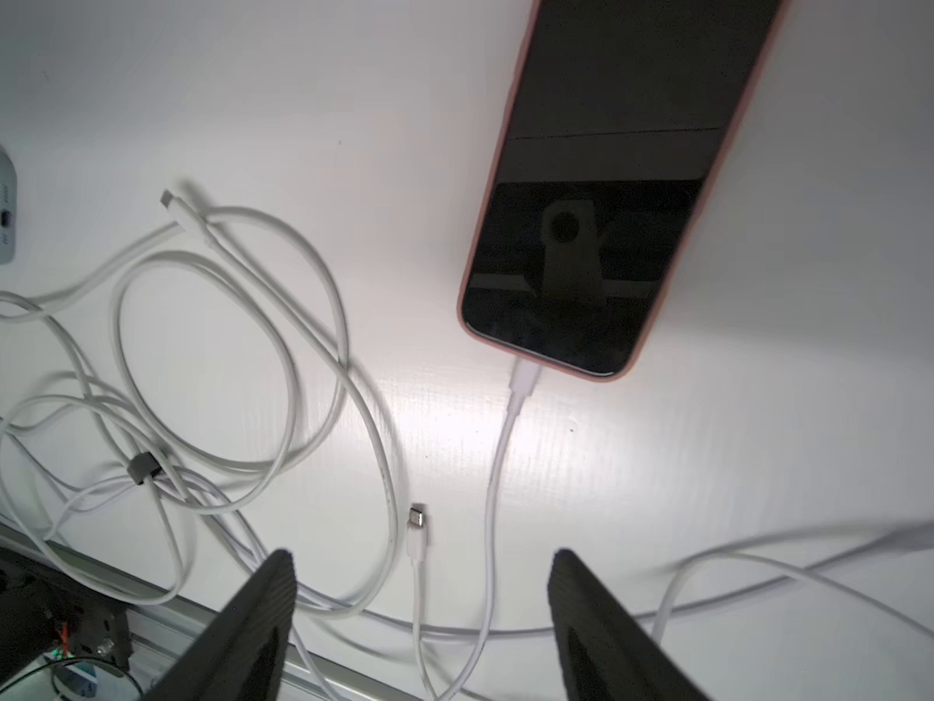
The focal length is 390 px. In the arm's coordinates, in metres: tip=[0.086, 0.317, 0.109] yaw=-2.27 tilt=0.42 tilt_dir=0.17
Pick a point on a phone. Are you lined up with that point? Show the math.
Phone: at (633, 74)
Going straight down, the gripper lands at: (490, 417)
Offset right in the picture ≈ 0.046 m
Offset up in the picture ≈ 0.126 m
Picture right, in the arm's axes = (cos(yaw), sin(yaw)) = (cos(-2.27), sin(-2.27)) = (-0.644, -0.765)
Picture up, in the arm's axes = (-sin(yaw), cos(yaw)) = (0.765, -0.644)
Move = offset right * picture right + offset up * picture up = 0.046 * (-0.644, -0.765) + 0.126 * (0.765, -0.644) = (0.067, -0.116) m
Target = tip + move = (0.086, 0.317) + (0.067, -0.116) = (0.153, 0.201) m
Distance to move = sqrt(0.067^2 + (-0.116)^2) = 0.134 m
Lined up (within 0.02 m)? 0.134 >= 0.02, so no
